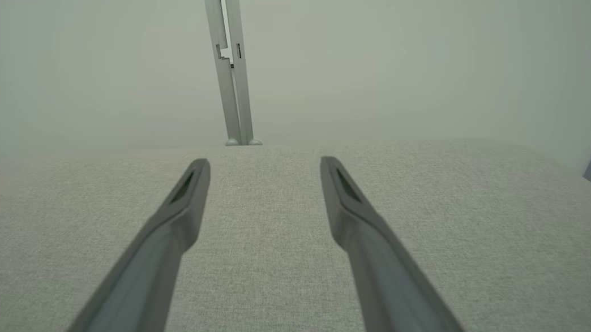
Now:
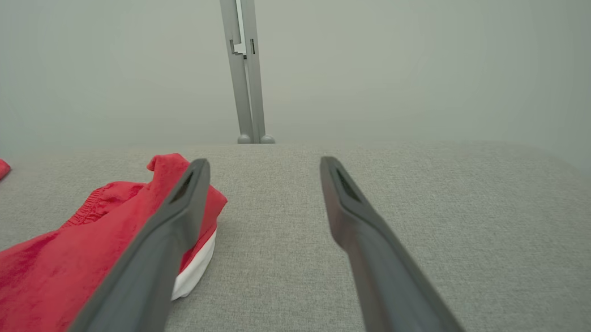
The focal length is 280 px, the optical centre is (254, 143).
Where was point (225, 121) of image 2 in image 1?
[213, 125]
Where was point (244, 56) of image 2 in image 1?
[231, 61]
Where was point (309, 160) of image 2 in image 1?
[295, 159]
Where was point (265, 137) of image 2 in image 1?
[253, 140]
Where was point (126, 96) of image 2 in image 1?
[112, 102]
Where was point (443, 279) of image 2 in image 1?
[428, 269]
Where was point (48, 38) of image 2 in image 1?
[32, 43]
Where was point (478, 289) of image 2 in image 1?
[462, 278]
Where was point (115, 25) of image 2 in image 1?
[101, 30]
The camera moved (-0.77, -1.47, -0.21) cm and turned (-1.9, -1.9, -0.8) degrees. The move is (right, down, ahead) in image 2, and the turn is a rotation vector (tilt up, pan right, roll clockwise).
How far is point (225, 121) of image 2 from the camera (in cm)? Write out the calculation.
In image 1: (213, 125)
Lens distortion: small
With the camera's turn undone = (213, 125) rotated by (1.9, 1.9, 0.8) degrees = (223, 115)
Disparity in y = 115 - 121 = -6 px, too small to triangulate
Depth ≈ 79.7 cm
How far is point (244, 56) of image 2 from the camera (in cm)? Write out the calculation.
In image 1: (231, 61)
Lens distortion: small
With the camera's turn undone = (231, 61) rotated by (1.9, 1.9, 0.8) degrees = (241, 51)
Disparity in y = 51 - 56 = -5 px, too small to triangulate
Depth ≈ 70.2 cm
